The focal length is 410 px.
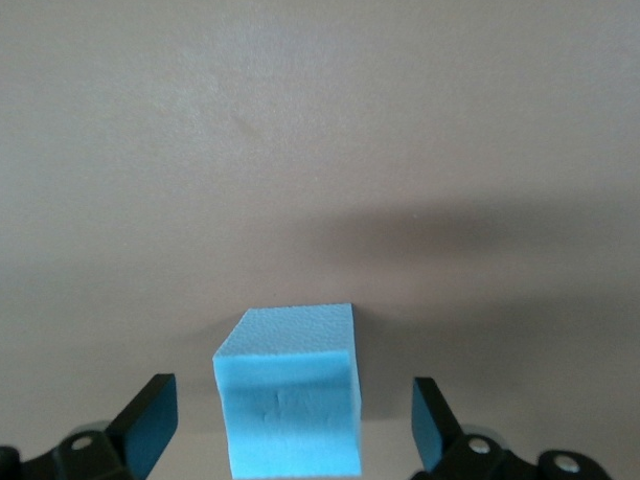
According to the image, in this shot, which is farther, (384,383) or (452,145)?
(384,383)

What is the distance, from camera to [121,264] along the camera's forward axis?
23.3 centimetres

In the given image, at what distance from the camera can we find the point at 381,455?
0.243 m

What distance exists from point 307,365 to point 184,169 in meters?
0.126

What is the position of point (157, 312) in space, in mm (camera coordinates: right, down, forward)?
(-95, 42, 237)

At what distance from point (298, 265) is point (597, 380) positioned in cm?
17.9

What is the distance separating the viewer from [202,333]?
0.237 meters

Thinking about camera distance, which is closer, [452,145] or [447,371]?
[452,145]

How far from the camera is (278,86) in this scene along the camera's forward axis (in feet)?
0.681

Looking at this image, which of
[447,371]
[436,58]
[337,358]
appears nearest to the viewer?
[337,358]

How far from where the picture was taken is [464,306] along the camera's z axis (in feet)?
0.725

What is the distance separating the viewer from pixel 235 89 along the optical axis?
0.688ft

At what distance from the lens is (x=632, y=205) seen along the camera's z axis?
0.667 feet

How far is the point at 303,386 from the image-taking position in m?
0.164

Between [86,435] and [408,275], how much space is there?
0.527ft

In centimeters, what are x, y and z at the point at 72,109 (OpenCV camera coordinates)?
(-13.4, -7.1, 21.9)

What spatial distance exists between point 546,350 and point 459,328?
50mm

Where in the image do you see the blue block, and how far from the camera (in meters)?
(291, 404), 0.165 meters
